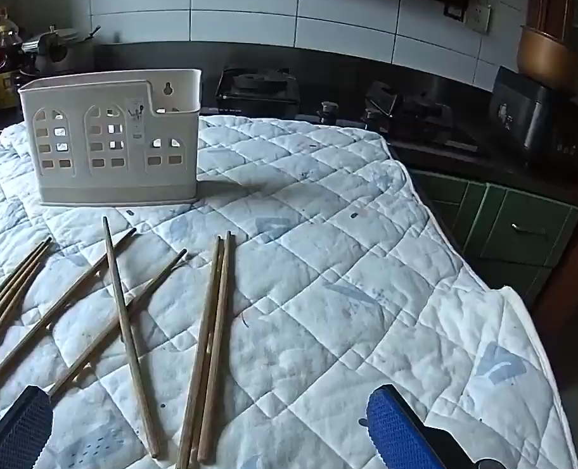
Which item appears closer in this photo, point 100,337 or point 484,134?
point 100,337

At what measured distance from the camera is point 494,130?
104.0 centimetres

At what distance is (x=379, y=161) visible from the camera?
2.116 ft

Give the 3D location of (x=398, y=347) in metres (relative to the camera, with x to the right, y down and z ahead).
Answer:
(0.091, 0.088, 0.300)

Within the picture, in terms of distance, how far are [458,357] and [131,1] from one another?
51.19 inches

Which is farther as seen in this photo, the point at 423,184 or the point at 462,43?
the point at 462,43

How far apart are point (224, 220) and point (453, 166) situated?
651 mm

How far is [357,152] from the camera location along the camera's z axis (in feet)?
2.150

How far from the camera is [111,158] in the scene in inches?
15.20

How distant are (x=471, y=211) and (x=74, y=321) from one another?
91.4 cm

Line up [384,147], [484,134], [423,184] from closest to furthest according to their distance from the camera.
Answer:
[384,147], [423,184], [484,134]

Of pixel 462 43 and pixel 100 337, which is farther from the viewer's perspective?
pixel 462 43

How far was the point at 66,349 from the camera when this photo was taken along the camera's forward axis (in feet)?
0.790

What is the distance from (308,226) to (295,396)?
218mm

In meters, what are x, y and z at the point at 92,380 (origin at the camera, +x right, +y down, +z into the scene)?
(-0.130, 0.098, 0.225)

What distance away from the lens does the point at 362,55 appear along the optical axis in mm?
1211

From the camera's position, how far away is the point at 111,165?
39.1 centimetres

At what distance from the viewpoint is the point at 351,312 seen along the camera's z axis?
1.068ft

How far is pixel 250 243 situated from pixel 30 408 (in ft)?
1.034

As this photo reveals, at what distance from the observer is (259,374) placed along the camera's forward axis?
0.259m

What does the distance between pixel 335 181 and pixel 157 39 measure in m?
0.943

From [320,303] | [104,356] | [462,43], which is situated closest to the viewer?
[104,356]

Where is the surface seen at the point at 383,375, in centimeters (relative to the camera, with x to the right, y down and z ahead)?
(7.4, 10.2, 27.4)
